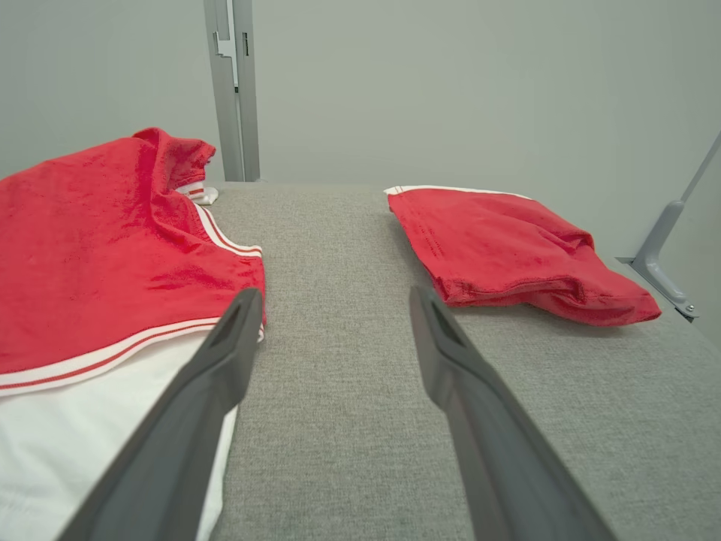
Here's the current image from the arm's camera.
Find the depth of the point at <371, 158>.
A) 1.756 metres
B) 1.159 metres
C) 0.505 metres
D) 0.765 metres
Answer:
D)
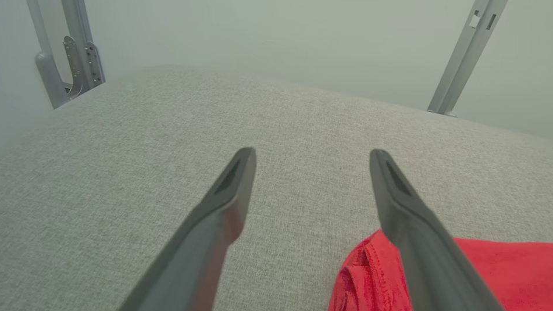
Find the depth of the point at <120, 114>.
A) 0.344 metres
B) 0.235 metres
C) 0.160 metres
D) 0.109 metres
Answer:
A)
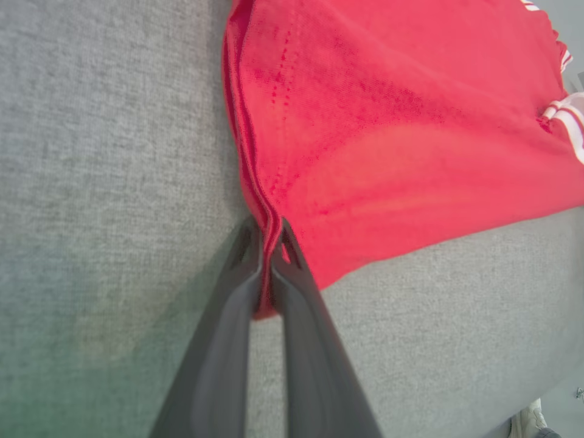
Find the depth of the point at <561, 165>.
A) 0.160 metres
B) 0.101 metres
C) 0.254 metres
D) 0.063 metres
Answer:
C)
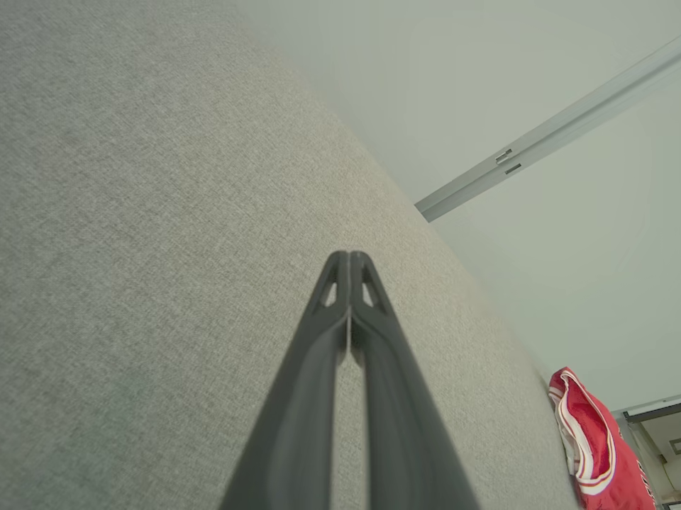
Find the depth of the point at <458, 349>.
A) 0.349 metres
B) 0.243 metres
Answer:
A)
